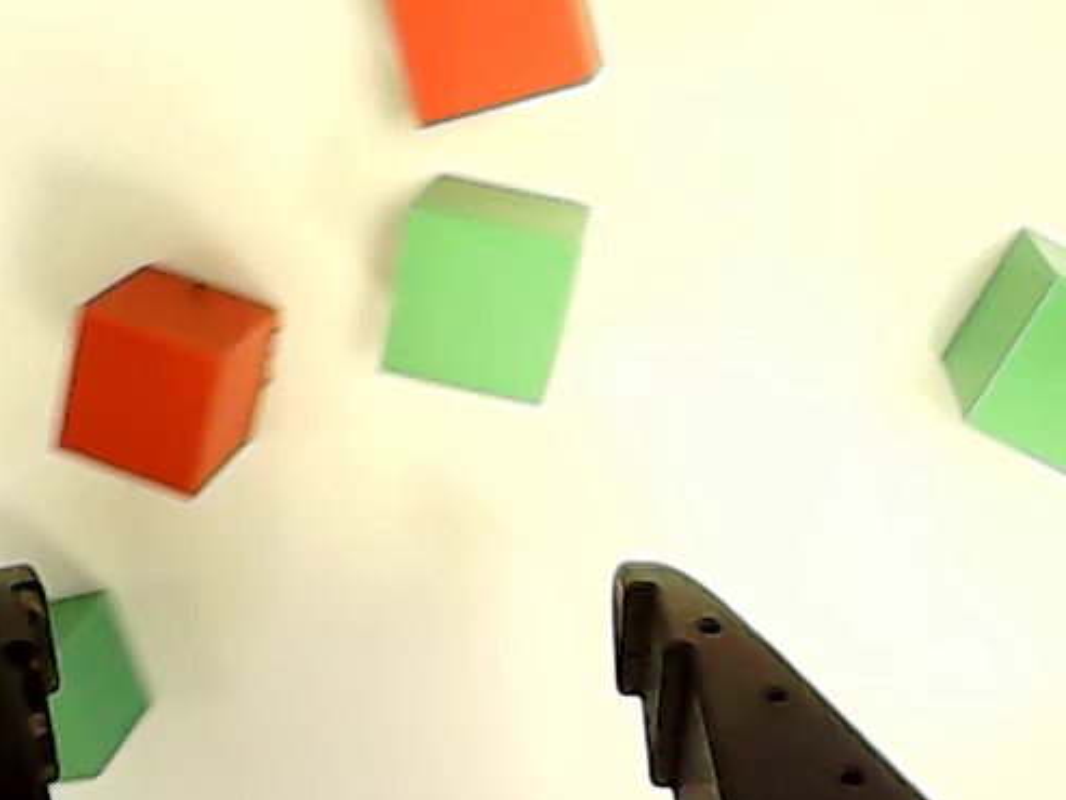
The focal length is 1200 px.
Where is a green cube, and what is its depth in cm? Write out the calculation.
Pixel: (487, 254)
Edges: (460, 385), (503, 189)
Apparent size = √((503 - 460)² + (385 - 189)²) = 201 px
True size ≈ 2.7 cm
Depth = focal length × true size / apparent size = 1200 × 2.7 / 201 = 16.1 cm
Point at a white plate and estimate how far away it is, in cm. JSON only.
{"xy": [122, 42], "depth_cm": 17.2}
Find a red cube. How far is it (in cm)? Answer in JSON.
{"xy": [169, 372], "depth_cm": 15.1}
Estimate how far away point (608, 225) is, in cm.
16.4
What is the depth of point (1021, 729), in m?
0.17
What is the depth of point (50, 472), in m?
0.19
